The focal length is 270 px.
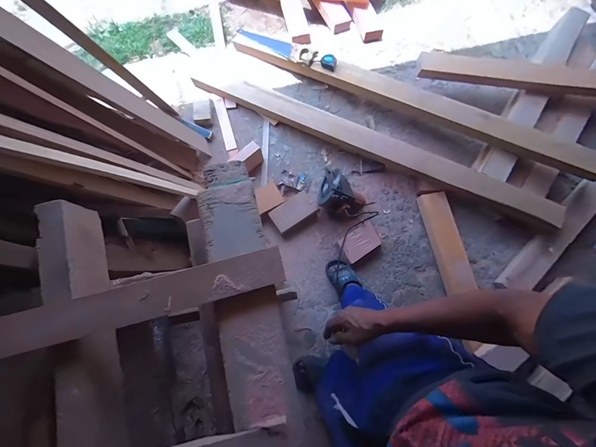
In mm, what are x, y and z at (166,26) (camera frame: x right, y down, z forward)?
(-842, -1261, 1730)

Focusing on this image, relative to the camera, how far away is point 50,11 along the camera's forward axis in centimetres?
82.8

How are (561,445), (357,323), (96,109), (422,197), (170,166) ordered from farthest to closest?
(422,197)
(170,166)
(96,109)
(357,323)
(561,445)

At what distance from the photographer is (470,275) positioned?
1.262 metres

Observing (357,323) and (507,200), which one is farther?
(507,200)

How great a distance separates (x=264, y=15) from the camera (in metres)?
1.773

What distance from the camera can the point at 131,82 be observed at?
1.183m

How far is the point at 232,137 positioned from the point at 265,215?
494mm

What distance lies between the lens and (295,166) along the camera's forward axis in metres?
1.443

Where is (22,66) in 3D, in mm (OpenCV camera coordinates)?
(-720, -411, 705)

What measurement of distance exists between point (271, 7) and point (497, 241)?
6.386ft

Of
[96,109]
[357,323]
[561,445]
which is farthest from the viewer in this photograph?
[96,109]

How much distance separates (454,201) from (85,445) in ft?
5.063

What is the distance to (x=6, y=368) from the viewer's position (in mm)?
595

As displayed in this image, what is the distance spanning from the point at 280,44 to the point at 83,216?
4.496ft

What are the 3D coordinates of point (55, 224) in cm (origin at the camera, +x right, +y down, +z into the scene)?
(-54.1, 0.3, 60.2)

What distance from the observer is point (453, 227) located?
1295 millimetres

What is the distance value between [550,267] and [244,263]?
5.085ft

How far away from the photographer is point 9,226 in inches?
26.22

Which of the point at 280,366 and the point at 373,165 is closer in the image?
the point at 280,366

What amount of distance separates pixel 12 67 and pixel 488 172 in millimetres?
1764

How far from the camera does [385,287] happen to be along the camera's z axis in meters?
1.297

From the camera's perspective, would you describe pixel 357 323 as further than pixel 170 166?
No
